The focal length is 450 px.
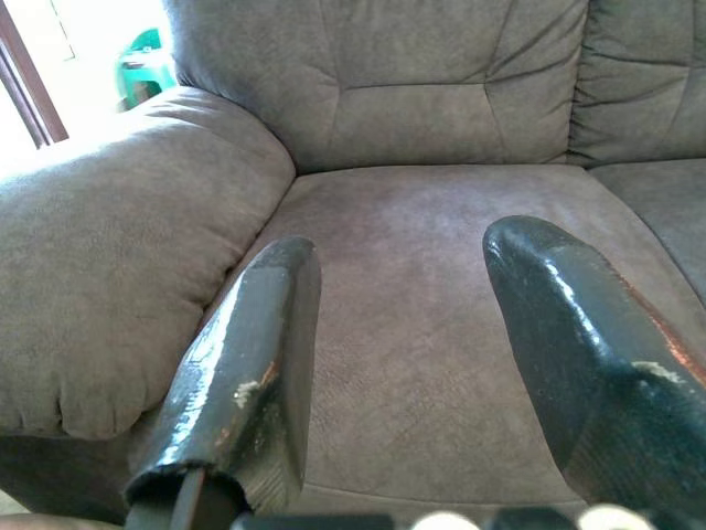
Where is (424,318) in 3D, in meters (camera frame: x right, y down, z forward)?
(0.068, 0.055, 0.402)

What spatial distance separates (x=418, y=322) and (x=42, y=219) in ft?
1.091

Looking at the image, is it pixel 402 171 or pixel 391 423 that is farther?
pixel 402 171

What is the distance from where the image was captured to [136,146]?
514 millimetres

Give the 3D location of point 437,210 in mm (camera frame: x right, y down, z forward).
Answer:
(109, -58, 544)

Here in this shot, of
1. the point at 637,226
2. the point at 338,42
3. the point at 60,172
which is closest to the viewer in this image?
the point at 60,172

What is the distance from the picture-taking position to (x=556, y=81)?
2.220 ft

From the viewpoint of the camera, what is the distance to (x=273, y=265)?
0.075m

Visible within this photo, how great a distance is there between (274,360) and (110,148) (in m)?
0.520

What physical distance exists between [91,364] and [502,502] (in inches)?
12.72

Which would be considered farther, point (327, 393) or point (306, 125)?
point (306, 125)

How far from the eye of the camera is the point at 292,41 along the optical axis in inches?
26.65

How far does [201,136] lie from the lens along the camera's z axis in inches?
23.64

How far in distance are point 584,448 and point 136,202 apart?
17.79 inches

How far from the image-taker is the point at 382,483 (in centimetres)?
34.3

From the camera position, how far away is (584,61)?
67.1cm

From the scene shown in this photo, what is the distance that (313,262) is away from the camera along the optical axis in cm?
9.0

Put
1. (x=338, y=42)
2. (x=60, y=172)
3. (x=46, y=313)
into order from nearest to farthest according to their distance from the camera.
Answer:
(x=46, y=313)
(x=60, y=172)
(x=338, y=42)

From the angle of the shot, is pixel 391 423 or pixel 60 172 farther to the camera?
pixel 60 172

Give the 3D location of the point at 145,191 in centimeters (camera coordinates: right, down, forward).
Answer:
(-20.9, -6.7, 45.5)

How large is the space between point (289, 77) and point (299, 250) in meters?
0.672

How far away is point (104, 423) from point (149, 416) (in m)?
0.041

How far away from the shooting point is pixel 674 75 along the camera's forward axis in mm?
644
